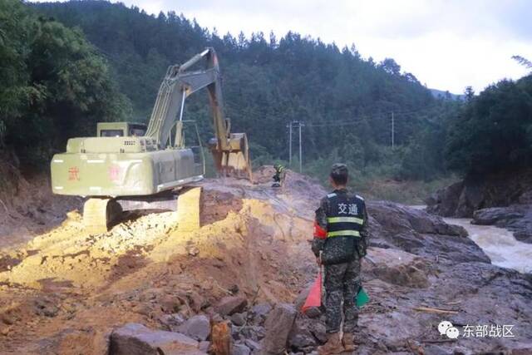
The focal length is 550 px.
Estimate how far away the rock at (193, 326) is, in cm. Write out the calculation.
Edges: (177, 328), (210, 328)
Actual size ~ 32.3 cm
Size in pixels = 210 - 177 = 33 px
Depth = focal length * actual size / size in pixels = 550 * 32.3 / 33 = 538.3 cm
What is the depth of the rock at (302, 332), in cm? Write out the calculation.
Edges: (301, 319), (301, 350)
Actual size ~ 31.9 cm
Size in pixels = 350 - 319 = 31 px
Depth = focal length * actual size / size in pixels = 550 * 31.9 / 31 = 566.0 cm
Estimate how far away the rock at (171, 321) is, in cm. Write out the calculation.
Edges: (158, 319), (184, 319)
Actual size ~ 27.1 cm
Size in pixels = 184 - 158 = 26 px
Depth = focal length * actual size / size in pixels = 550 * 27.1 / 26 = 573.3 cm
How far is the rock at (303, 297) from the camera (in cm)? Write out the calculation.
Edges: (312, 280), (300, 311)
Actual size ~ 40.1 cm
Size in pixels = sqrt((312 - 300)**2 + (311 - 280)**2) = 33 px
Depth = focal length * actual size / size in pixels = 550 * 40.1 / 33 = 668.3 cm
